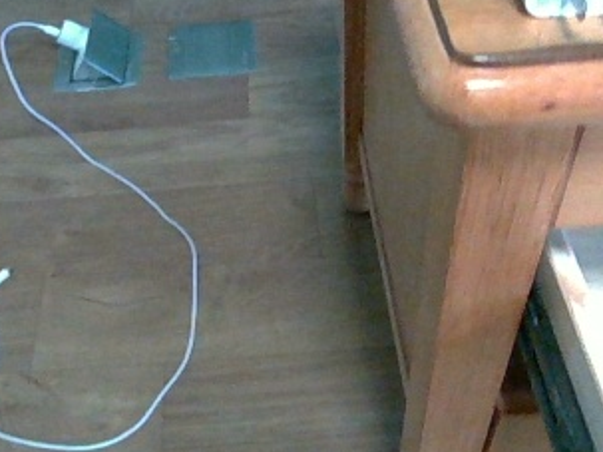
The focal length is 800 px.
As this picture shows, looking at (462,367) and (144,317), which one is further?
(144,317)

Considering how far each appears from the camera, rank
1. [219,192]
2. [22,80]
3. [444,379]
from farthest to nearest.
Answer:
[22,80]
[219,192]
[444,379]

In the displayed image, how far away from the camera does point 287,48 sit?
1109 millimetres

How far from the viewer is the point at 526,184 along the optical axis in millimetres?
299

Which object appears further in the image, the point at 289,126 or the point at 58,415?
the point at 289,126

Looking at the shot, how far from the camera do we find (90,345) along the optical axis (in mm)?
804

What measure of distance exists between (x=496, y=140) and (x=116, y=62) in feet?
2.95

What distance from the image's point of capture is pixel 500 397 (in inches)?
17.47

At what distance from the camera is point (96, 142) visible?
100.4 centimetres

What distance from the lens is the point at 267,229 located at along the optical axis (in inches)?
35.29

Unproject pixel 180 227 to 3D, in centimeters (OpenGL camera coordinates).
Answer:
(-13.9, -0.2, -90.2)

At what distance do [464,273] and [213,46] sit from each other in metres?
0.85

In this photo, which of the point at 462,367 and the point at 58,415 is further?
the point at 58,415

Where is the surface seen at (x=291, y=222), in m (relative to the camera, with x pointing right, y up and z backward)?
(-0.013, 0.006, -0.901)

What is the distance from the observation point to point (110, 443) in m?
0.73

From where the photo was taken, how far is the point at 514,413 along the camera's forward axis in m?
0.44

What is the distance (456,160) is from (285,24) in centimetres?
89.4

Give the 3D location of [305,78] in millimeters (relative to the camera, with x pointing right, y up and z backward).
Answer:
(5, 199, -1064)

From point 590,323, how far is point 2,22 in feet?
3.60

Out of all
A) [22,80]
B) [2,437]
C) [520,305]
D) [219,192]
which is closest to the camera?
[520,305]

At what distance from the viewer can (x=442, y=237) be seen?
13.52 inches

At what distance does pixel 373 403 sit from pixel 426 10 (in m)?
0.53

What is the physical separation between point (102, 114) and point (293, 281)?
15.04 inches
